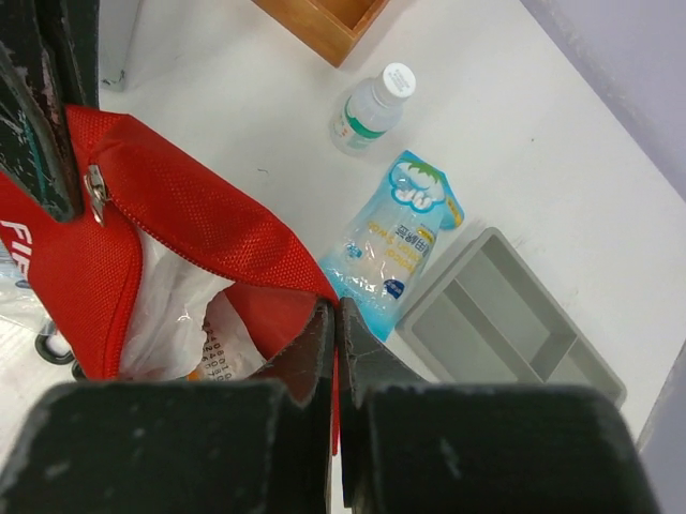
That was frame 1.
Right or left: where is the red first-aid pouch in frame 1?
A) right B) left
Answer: B
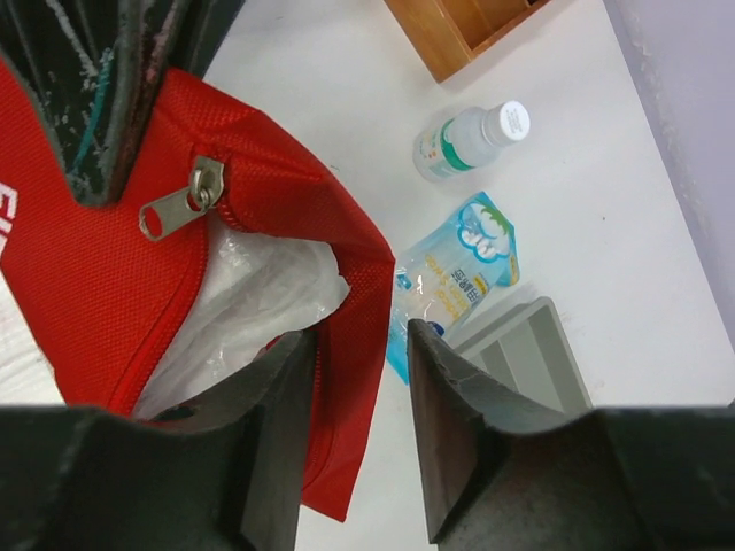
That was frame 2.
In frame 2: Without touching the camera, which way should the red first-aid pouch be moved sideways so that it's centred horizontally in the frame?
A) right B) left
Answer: A
